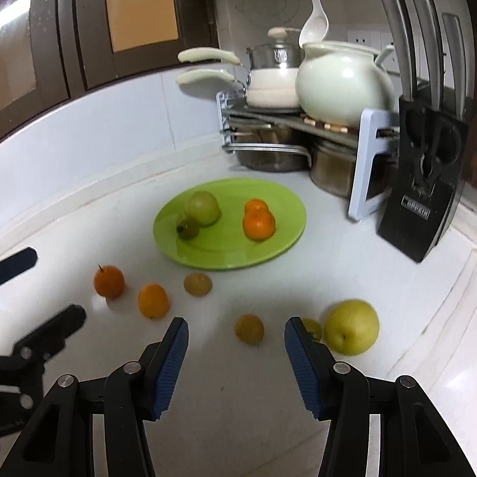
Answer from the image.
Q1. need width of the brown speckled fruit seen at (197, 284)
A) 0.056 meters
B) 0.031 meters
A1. B

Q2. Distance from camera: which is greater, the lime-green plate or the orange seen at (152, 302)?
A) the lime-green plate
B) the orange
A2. A

